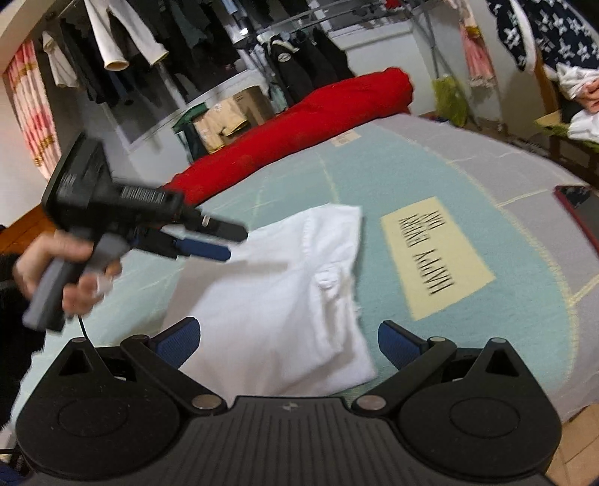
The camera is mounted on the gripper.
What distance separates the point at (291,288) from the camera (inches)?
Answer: 10.9 inches from the camera.
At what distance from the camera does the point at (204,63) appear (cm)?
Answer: 202.7 centimetres from the camera.
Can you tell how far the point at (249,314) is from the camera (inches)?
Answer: It's 10.8 inches away.
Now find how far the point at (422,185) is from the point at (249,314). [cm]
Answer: Roughly 28.1 centimetres.
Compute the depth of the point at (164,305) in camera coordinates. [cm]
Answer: Approximately 39.5 centimetres.
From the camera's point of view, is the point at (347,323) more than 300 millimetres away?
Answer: No.
